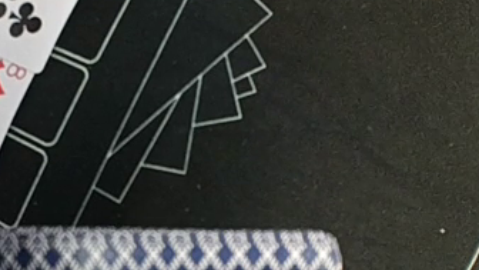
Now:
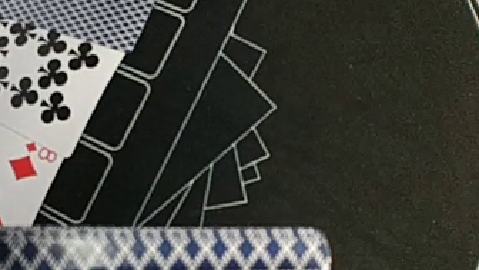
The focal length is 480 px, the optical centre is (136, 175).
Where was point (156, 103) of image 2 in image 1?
[137, 11]
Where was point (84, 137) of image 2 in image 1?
[57, 50]
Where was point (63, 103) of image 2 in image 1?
[33, 14]
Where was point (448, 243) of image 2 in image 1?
[466, 170]
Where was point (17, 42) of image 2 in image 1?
out of view
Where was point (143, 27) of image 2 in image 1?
out of view
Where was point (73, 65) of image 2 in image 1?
out of view
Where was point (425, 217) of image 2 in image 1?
[441, 140]
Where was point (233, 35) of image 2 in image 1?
out of view
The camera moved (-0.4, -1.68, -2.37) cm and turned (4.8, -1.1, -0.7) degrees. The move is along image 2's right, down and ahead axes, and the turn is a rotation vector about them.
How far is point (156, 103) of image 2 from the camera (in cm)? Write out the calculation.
Match in image 1: (137, 11)
Lens distortion: too large to triangulate
Estimated depth ≈ 20.6 cm
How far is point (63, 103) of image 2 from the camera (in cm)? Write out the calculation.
Match in image 1: (33, 14)
Lens distortion: too large to triangulate
Estimated depth ≈ 21.1 cm
